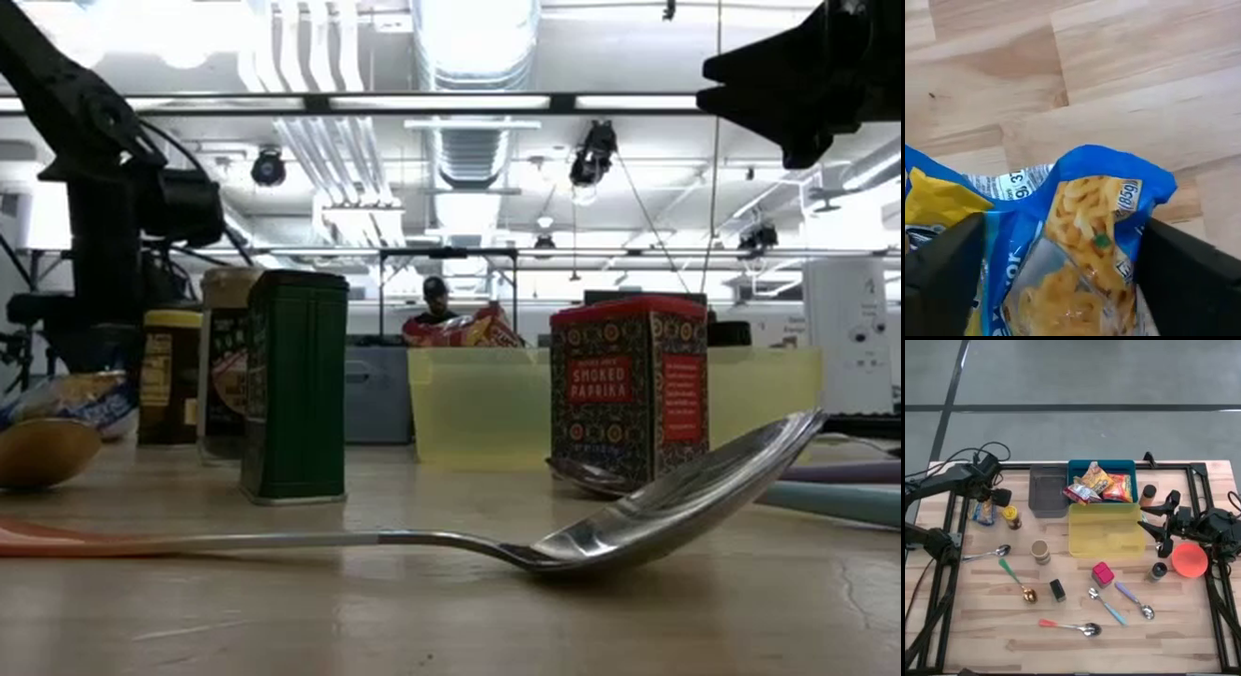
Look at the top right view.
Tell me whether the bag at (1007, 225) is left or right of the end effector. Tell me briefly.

Left, judging by the image.

